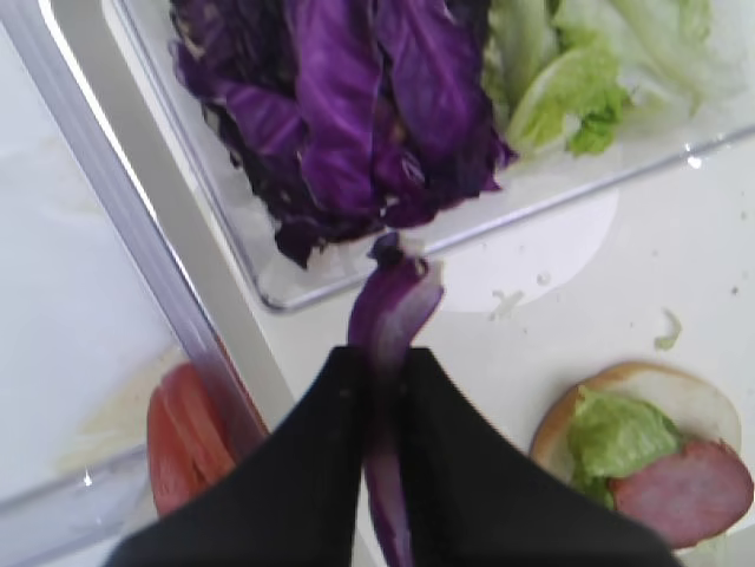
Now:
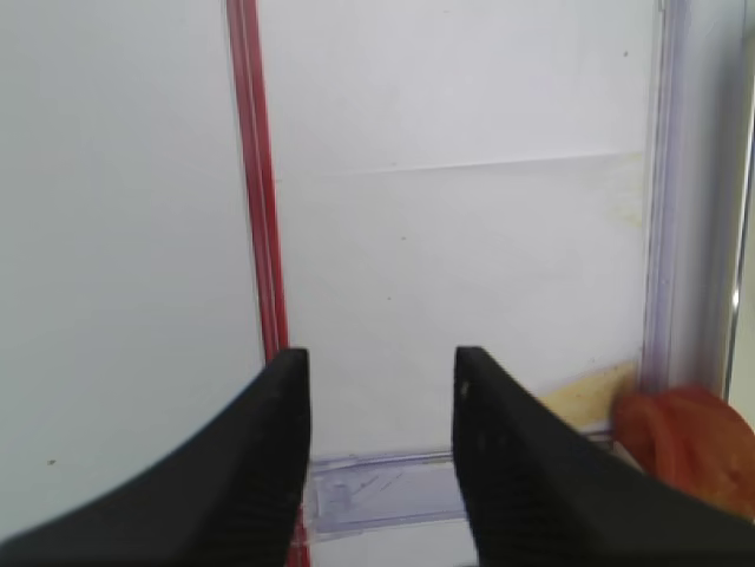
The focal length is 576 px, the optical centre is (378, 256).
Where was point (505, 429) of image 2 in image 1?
on the gripper
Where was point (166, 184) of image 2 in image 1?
out of view
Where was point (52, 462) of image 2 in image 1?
out of view
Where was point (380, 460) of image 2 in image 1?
out of view
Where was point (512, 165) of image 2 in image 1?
out of view
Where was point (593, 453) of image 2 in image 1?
on the gripper
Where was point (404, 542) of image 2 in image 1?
out of view
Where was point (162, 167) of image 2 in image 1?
out of view
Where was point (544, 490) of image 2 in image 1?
on the gripper
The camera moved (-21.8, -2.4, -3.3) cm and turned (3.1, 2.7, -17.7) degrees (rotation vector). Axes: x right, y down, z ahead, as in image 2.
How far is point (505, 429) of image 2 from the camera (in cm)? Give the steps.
Same point in image 1: it moves with the camera, so can't triangulate
Depth ~ 8.4 cm
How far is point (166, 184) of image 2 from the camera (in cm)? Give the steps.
Same point in image 1: out of view, so can't triangulate
Depth ~ 22.4 cm
